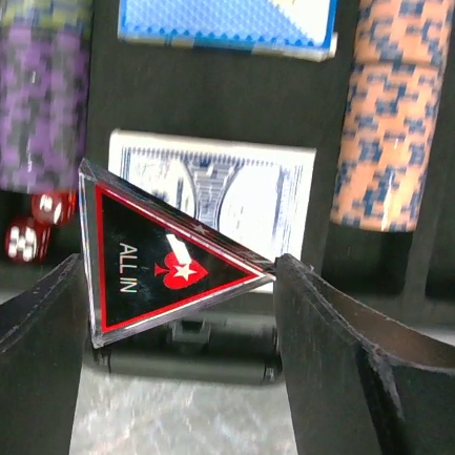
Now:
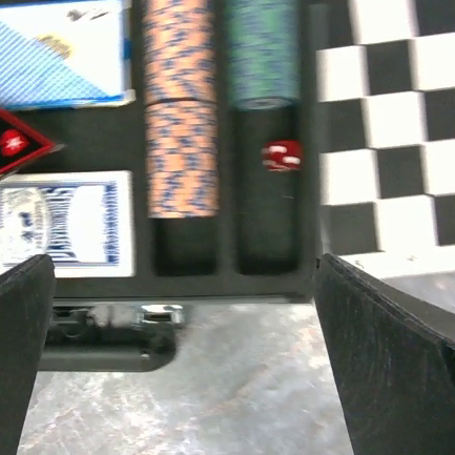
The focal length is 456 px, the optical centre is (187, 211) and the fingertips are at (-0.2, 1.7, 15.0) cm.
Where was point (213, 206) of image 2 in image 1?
[419, 214]
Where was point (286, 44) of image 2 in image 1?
out of view
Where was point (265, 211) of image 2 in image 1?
out of view
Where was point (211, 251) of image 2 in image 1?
[399, 268]
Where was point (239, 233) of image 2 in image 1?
[433, 249]
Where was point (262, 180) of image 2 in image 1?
out of view
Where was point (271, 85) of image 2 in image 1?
out of view
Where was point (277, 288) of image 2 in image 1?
out of view
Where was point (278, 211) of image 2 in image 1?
out of view
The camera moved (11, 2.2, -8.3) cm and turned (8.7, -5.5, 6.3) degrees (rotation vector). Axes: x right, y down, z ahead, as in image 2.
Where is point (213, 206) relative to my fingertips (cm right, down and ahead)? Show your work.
Match in image 1: (419, 214)
Lens distortion: small
With the camera's turn undone = (419, 214) rotated by (-8.7, 5.5, -6.3) degrees = (482, 256)
Shift in x = 482 - 213 = 269 px
Pixels from centre = 482 - 187 = 295 px
Depth = (focal length * move right - pixels from centre * move ahead) / shift = (456 * 11 - 295 * (-8.3)) / 269 = (5016 - (-2448.5)) / 269 = 7464.5 / 269 = 27.7 cm
Right of the camera = (x - centre x) * depth / focal length = (213 - 187) * 27.7 / 456 = 1.6 cm
Down from the camera = (y - centre y) * depth / focal length = (206 - 211) * 27.7 / 456 = -0.3 cm
From the fingertips = (right, down, depth) - fingertips = (1.6, -0.3, 27.7) - (-0.2, 1.7, 15.0) = (1.8, -2.0, 12.7) cm
If I closed now, would that point be between the fingertips? no
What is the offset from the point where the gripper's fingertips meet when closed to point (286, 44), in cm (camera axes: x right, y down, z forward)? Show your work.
Match in image 1: out of view, so can't triangulate
Depth by eye ~ 26.5 cm
Right of the camera = (x - centre x) * depth / focal length = (286 - 187) * 26.5 / 456 = 5.8 cm
Down from the camera = (y - centre y) * depth / focal length = (44 - 211) * 26.5 / 456 = -9.7 cm
From the fingertips = (right, down, depth) - fingertips = (5.8, -9.7, 26.5) - (-0.2, 1.7, 15.0) = (6.0, -11.4, 11.5) cm
If I closed now, would that point be between the fingertips? no
